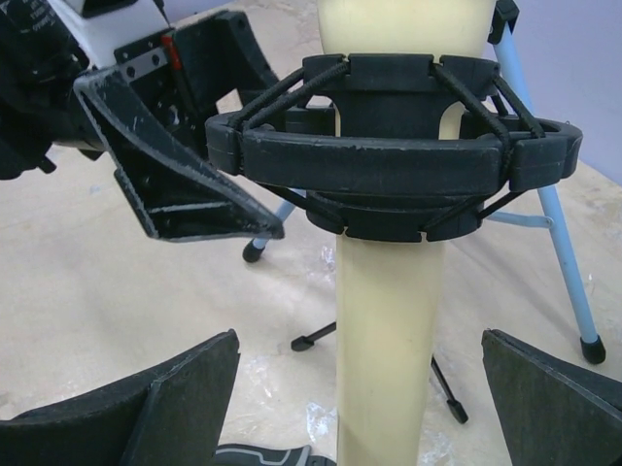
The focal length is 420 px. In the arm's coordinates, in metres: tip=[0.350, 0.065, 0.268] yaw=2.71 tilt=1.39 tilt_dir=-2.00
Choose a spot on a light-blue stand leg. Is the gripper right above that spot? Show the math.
Light-blue stand leg: pixel (505, 48)
Spot straight below the gripper: below the image
Offset right in the image: about 0.101 m
Offset up in the image: about 0.217 m
Image right, in the arm's axes = (cos(yaw), sin(yaw)) = (cos(2.71), sin(2.71)) = (-0.908, 0.418)
Image up, in the arm's axes = (-sin(yaw), cos(yaw)) = (-0.418, -0.908)
Move = offset right * image right + offset up * image up = 0.101 * (-0.908, 0.418) + 0.217 * (-0.418, -0.908) = (-0.182, -0.155) m
Target = tip + move = (0.350, 0.065) + (-0.182, -0.155) = (0.168, -0.090) m
Distance to move = sqrt((-0.182)^2 + (-0.155)^2) = 0.239 m
Lined up (within 0.02 m)? 0.239 >= 0.02, so no
